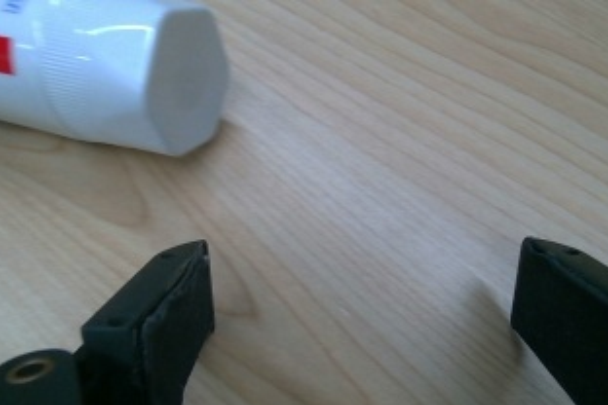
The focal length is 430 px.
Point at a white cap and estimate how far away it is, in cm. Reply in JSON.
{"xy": [133, 59], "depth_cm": 8.9}
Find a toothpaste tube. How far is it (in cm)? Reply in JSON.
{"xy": [90, 71], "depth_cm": 9.1}
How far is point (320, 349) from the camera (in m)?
0.107
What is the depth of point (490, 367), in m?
0.107
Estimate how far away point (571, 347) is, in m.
0.075
